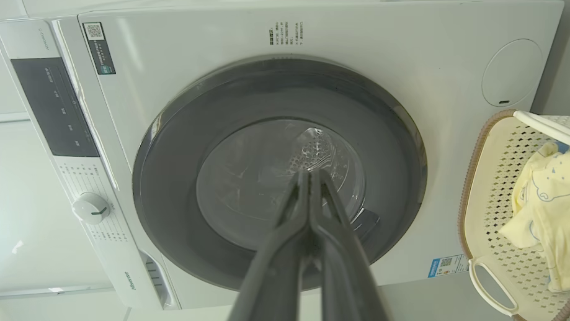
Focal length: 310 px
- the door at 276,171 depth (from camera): 22 in
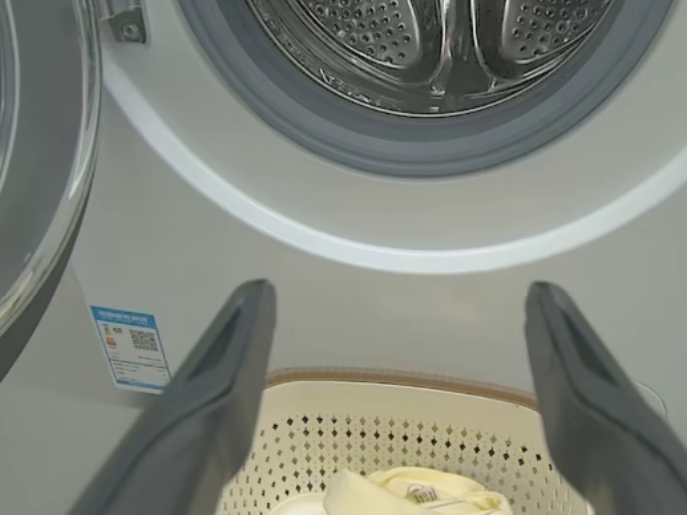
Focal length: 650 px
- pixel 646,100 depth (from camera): 16 in
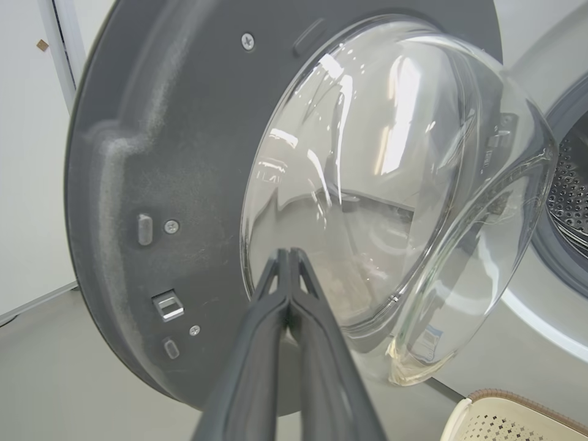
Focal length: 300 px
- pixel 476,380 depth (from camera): 21 in
